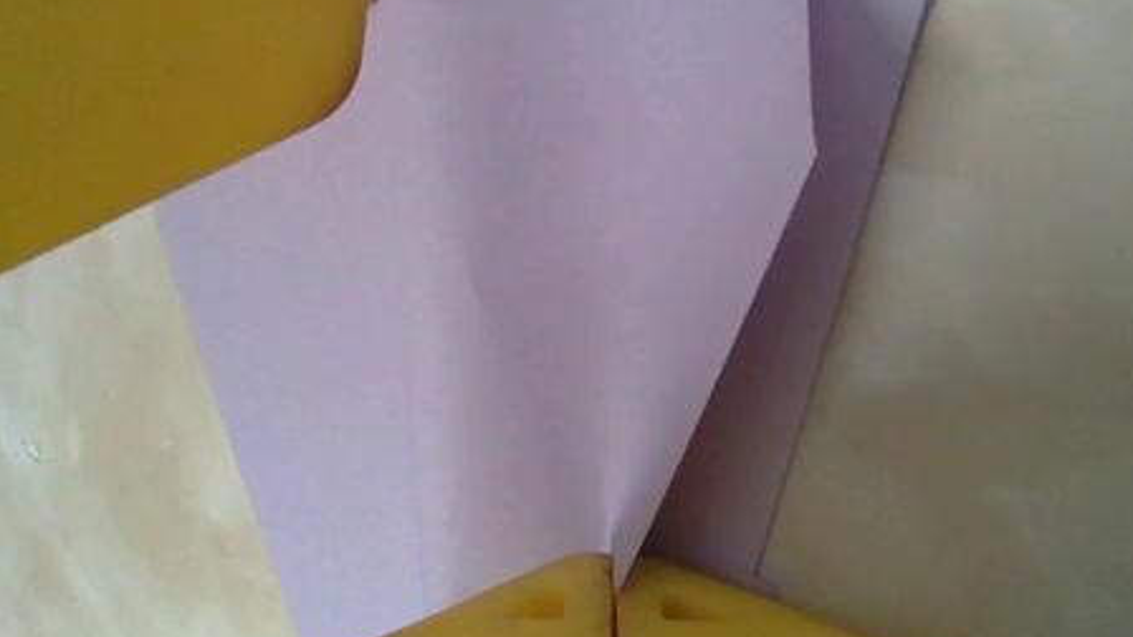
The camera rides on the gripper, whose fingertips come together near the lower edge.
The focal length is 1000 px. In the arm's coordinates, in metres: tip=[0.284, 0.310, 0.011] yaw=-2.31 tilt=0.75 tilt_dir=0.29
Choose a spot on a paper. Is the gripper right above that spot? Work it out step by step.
Paper: pixel (466, 299)
Spot straight below the gripper: (623, 601)
Error right in the picture ≈ -0.019 m
Error up in the picture ≈ 0.028 m
Picture right, in the arm's axes = (cos(yaw), sin(yaw)) = (cos(-2.31), sin(-2.31)) = (-0.674, -0.739)
Picture up, in the arm's axes = (-sin(yaw), cos(yaw)) = (0.739, -0.674)
Move = error right * picture right + error up * picture up = -0.019 * (-0.674, -0.739) + 0.028 * (0.739, -0.674) = (0.033, -0.005) m
Target = tip + move = (0.284, 0.310) + (0.033, -0.005) = (0.317, 0.305) m
Distance to move = sqrt(0.033^2 + (-0.005)^2) = 0.033 m
Lined up (within 0.02 m)? 0.033 >= 0.02, so no
